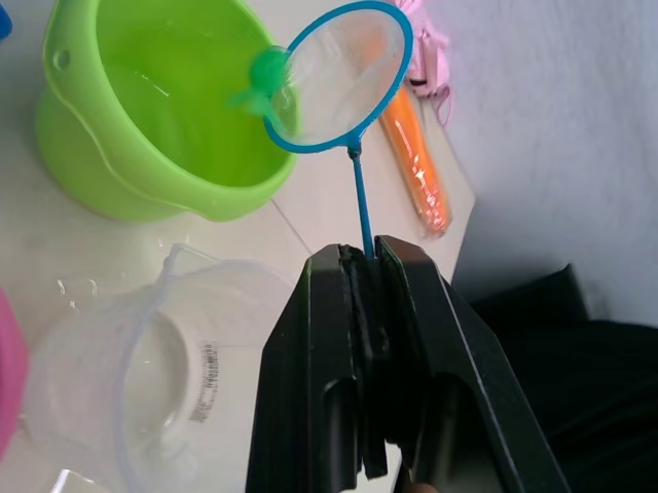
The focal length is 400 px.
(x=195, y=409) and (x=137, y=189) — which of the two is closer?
(x=137, y=189)

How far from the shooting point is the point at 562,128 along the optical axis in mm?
656

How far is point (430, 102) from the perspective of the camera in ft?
2.14

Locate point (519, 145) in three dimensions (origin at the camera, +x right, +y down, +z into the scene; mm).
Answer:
(333, -172, 698)

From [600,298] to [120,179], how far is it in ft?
3.17

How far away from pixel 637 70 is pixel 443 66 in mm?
268

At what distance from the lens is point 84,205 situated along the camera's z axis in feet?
0.70

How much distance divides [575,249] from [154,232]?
0.81 metres

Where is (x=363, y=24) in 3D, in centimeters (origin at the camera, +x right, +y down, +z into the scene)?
(1.6, -10.5, 19.2)

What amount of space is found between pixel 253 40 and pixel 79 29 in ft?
0.29

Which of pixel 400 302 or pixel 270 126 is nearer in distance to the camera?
pixel 400 302

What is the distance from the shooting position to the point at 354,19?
0.20m

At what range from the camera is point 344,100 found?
18.4cm

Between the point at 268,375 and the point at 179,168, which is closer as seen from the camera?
the point at 268,375

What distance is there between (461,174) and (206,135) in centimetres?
59.6

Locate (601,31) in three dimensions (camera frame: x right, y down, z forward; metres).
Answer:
(0.376, -0.292, 0.546)

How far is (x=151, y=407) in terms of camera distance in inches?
8.22

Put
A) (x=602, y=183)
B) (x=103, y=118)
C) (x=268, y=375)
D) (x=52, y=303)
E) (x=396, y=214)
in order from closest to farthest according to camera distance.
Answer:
1. (x=268, y=375)
2. (x=103, y=118)
3. (x=52, y=303)
4. (x=396, y=214)
5. (x=602, y=183)

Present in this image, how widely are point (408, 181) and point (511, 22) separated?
0.951 ft

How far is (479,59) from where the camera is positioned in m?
0.62

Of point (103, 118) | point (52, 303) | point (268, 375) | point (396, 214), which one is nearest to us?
point (268, 375)

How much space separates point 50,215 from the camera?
7.84 inches

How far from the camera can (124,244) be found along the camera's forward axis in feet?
0.74
